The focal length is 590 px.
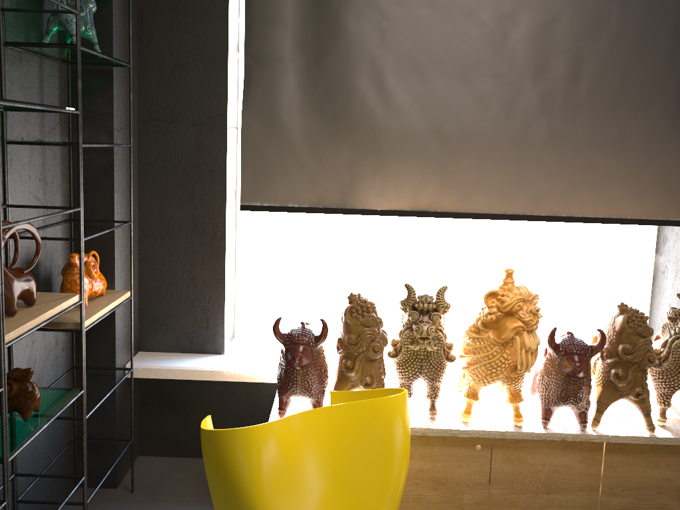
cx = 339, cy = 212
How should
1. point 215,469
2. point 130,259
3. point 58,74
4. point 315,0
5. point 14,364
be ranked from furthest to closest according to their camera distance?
point 315,0 > point 130,259 > point 58,74 > point 14,364 > point 215,469

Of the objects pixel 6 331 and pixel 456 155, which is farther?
pixel 456 155

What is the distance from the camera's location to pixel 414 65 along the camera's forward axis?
9.22 feet

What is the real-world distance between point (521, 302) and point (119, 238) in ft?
5.80

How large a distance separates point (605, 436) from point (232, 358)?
171 centimetres

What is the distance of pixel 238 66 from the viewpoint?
122 inches

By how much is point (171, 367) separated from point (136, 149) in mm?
1067

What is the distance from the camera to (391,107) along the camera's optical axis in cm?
282

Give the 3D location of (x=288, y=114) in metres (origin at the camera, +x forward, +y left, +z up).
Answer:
(2.84, 0.25, 0.47)

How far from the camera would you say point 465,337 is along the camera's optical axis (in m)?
2.36

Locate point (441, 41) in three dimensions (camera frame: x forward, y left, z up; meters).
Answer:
(2.80, -0.49, 0.82)

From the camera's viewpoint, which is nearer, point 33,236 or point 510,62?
point 33,236

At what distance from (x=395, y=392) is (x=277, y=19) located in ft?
5.92

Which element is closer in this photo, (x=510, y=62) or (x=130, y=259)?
(x=130, y=259)

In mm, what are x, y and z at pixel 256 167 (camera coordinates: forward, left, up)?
(2877, 408, 219)

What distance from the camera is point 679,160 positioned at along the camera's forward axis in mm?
2852

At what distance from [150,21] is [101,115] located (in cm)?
56

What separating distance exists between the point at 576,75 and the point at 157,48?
2012mm

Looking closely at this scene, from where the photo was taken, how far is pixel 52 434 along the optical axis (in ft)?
8.18

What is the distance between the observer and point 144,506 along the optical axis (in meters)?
2.64

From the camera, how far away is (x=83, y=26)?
2278 mm

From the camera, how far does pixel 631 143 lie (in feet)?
9.32

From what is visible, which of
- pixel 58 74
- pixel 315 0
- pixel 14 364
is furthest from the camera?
pixel 315 0
